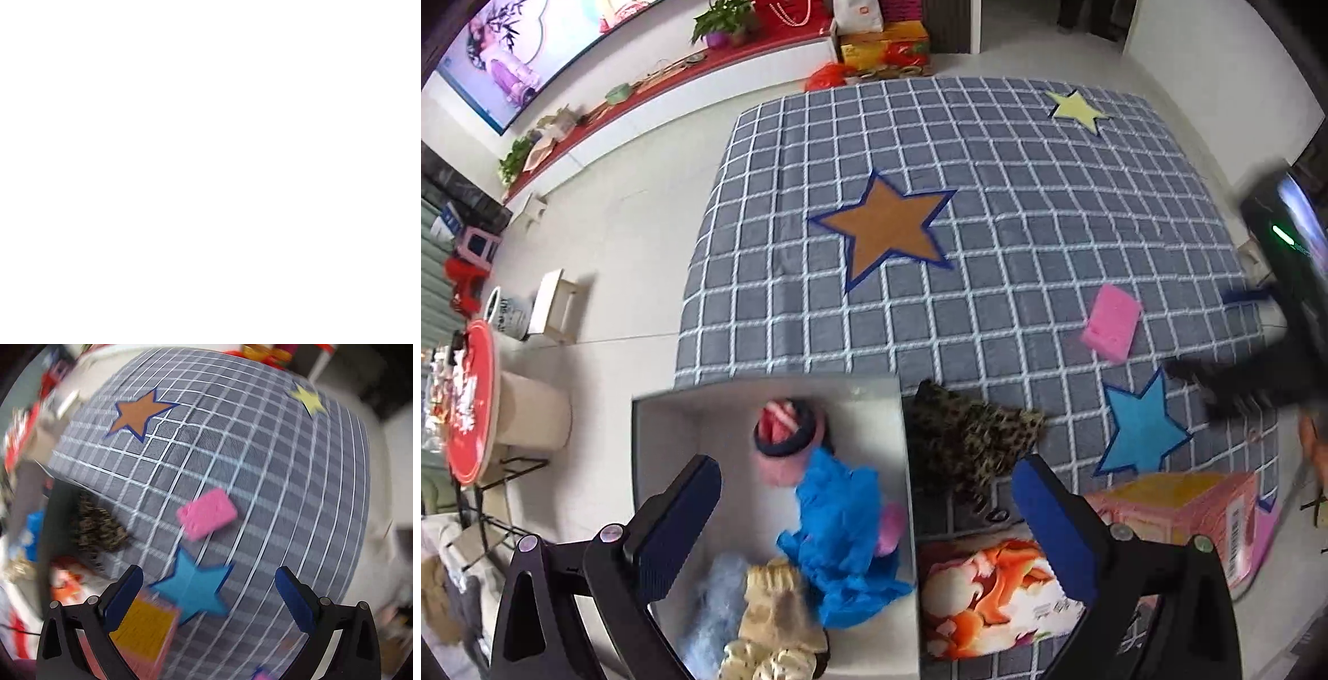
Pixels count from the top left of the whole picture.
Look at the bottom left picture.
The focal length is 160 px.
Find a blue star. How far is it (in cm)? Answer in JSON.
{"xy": [192, 589], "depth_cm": 21.6}
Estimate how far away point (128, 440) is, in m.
0.229
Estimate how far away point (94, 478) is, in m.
0.227
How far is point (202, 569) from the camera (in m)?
0.218
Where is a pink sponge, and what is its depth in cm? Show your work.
Position in the image: (206, 513)
Edge pixels: (183, 527), (231, 500)
Size in the image = √((231 − 183)² + (527 − 500)²) = 55 px
Real size ≈ 7.0 cm
Distance from the camera = focal length × real size / size in the image = 160 × 7.0 / 55 = 20.4 cm
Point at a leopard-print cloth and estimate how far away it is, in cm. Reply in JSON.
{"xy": [97, 527], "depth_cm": 19.2}
